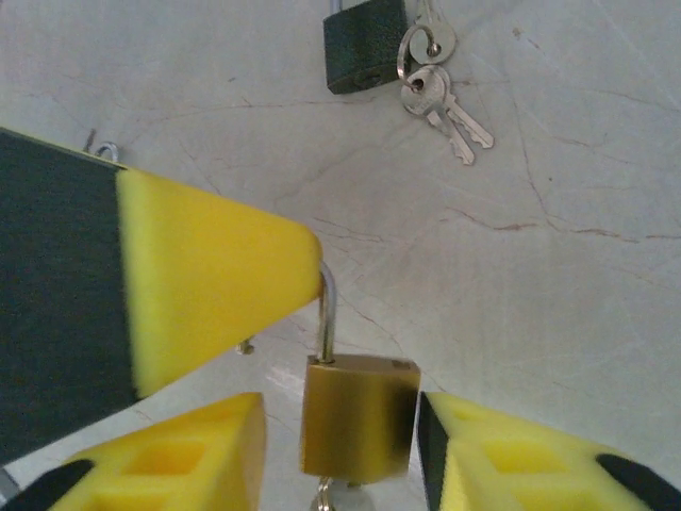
The brass padlock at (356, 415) within 17 mm of the fingers' ends? Yes
what sideways move puts the gripper in line with the dark-bodied lock in millimetres? 9 mm right
With 210 mm more along my pointing direction, would I still be short of the dark-bodied lock? No
To aim the TCP right at the dark-bodied lock, is that up or down in the image? Up
